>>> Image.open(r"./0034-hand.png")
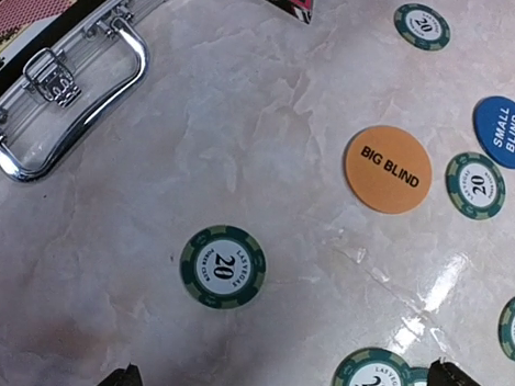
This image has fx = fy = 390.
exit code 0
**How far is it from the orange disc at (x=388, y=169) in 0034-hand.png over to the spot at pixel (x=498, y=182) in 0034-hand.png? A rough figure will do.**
7 centimetres

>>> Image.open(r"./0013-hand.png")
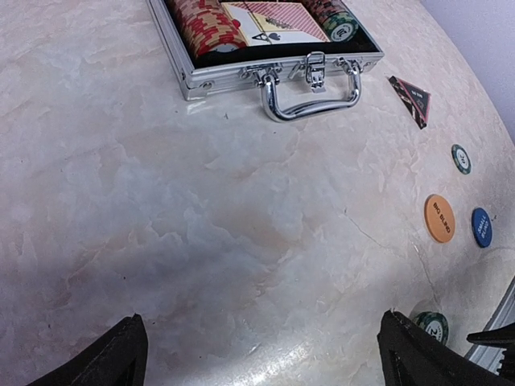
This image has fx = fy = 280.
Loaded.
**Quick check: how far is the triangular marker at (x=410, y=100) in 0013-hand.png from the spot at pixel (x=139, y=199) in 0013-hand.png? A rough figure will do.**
29 centimetres

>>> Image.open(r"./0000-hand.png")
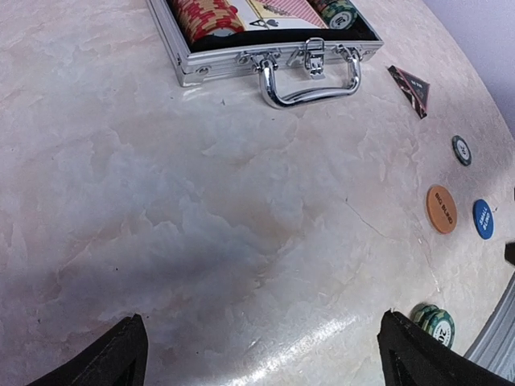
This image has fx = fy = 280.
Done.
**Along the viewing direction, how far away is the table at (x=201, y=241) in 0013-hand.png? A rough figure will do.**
17 centimetres

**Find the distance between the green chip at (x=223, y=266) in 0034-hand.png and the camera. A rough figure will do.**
18 centimetres

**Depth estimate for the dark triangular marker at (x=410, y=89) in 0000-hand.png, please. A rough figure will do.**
27 centimetres

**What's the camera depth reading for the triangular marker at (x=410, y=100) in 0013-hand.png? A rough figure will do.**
28 centimetres

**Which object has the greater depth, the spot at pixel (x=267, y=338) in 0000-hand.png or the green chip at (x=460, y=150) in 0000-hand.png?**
The green chip at (x=460, y=150) in 0000-hand.png

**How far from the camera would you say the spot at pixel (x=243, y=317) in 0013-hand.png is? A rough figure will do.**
16 centimetres

